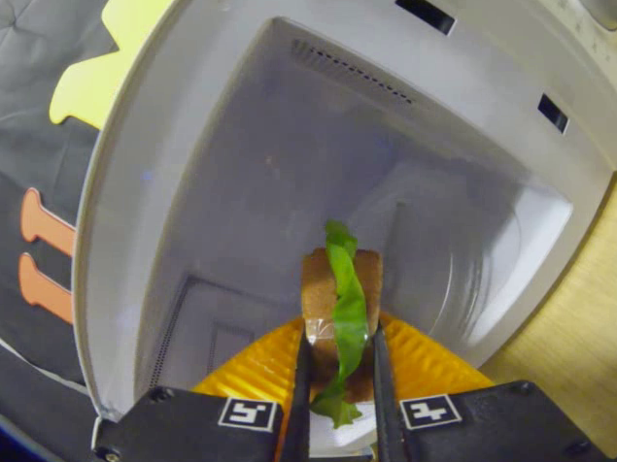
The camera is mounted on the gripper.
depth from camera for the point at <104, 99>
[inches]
16.4 inches
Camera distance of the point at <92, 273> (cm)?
9.2 centimetres
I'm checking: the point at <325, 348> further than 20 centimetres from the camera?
no
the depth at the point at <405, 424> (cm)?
6.0 centimetres
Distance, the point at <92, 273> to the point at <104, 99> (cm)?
51.3 centimetres
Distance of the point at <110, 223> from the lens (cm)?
8.5 centimetres
